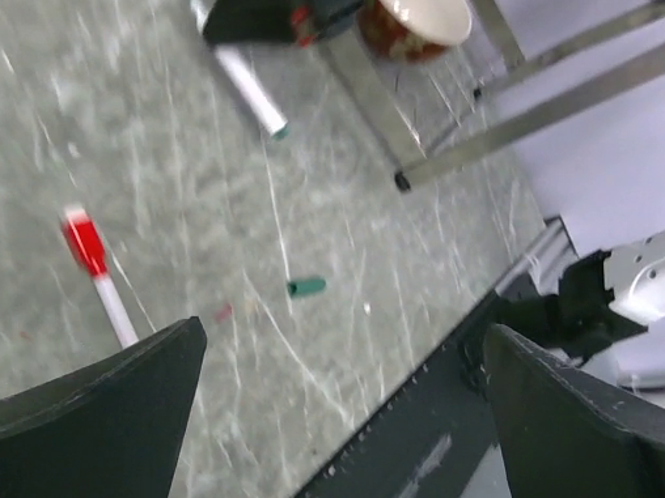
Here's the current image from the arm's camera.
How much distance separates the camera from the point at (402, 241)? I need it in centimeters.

Around 49.2 centimeters.

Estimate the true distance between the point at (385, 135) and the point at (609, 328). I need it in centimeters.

Around 28.0 centimeters.

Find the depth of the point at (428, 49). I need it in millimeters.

Around 462 millimeters.

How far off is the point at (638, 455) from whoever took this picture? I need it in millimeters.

Around 62 millimeters.

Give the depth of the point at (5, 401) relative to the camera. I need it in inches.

Around 3.5 inches.

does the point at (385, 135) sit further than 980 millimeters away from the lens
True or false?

False.

